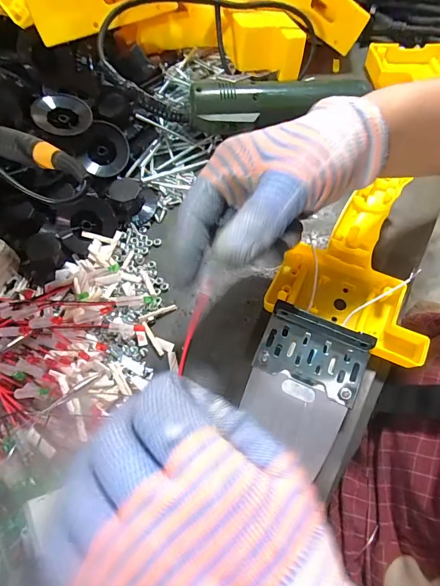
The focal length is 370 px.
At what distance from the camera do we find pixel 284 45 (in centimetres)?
37.6

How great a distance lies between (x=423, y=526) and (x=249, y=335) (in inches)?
8.26

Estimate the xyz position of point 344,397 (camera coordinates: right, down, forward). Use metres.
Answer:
(0.088, 0.074, 0.249)

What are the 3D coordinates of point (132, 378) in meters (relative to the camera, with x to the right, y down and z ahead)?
(-0.066, 0.065, 0.277)

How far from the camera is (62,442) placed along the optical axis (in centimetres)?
24.5

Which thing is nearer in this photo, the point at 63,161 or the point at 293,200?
the point at 293,200

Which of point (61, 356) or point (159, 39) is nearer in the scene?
point (61, 356)

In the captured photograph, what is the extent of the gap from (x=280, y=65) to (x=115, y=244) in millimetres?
259

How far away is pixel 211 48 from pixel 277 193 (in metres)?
0.33

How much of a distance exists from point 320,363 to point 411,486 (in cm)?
15.0

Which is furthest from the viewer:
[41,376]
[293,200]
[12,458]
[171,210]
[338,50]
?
[338,50]

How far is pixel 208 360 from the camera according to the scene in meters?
0.29

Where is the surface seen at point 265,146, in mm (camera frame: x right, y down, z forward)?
(25, -78, 200)

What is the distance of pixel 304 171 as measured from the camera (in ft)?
0.61

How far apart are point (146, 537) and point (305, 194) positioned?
163mm

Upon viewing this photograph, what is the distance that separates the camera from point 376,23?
1.441ft

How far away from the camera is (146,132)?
36.5 centimetres

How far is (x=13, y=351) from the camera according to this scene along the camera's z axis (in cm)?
28.0

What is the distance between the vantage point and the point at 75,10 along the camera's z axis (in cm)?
33.4

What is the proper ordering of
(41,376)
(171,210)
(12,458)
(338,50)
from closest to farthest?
1. (12,458)
2. (41,376)
3. (171,210)
4. (338,50)

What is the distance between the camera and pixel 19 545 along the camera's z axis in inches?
8.47

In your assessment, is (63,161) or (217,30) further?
(217,30)

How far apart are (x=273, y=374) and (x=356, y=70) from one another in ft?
1.29
